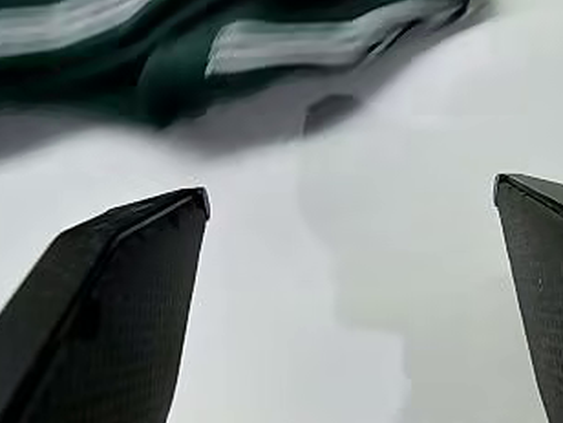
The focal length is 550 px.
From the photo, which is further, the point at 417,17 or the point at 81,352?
the point at 417,17

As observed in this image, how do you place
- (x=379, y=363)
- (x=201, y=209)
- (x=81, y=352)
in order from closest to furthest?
(x=81, y=352) → (x=201, y=209) → (x=379, y=363)

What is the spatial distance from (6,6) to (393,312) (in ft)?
0.53

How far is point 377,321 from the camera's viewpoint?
155 millimetres

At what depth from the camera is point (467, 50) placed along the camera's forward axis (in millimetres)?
155

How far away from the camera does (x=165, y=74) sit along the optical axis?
171 mm

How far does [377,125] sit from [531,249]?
0.08 metres

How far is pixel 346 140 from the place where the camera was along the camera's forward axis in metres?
0.16

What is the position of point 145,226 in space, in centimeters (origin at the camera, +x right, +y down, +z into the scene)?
(-1.9, 0.2, 7.8)

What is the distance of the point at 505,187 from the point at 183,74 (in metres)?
0.11

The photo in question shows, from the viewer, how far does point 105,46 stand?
7.00 inches

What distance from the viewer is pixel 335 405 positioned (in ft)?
0.50

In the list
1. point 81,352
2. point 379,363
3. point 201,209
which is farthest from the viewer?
point 379,363

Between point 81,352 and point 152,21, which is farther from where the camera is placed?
point 152,21

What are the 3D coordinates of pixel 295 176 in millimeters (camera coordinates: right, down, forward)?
(4, -11, 167)

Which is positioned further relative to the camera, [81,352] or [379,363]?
[379,363]

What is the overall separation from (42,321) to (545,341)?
0.228 ft

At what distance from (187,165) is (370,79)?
6.5 cm

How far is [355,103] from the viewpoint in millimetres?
164

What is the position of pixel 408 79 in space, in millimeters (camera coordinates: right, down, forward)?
(38, -39, 160)

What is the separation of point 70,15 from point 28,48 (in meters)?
0.02

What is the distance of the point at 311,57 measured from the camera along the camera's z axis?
0.16 m

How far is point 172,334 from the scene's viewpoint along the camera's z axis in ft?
0.30
